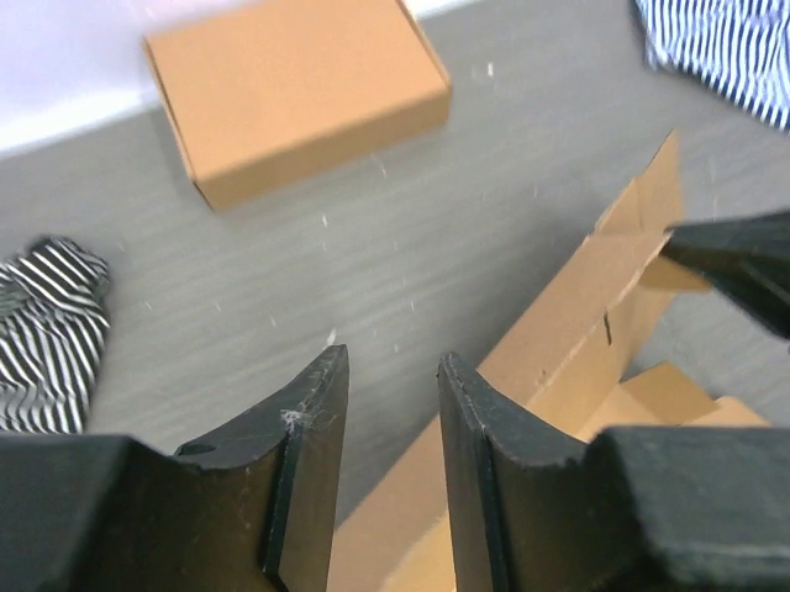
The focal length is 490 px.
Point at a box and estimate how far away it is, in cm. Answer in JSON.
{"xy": [280, 89], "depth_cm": 45.9}
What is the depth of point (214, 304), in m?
0.453
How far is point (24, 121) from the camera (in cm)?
51.2
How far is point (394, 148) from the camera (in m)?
0.509
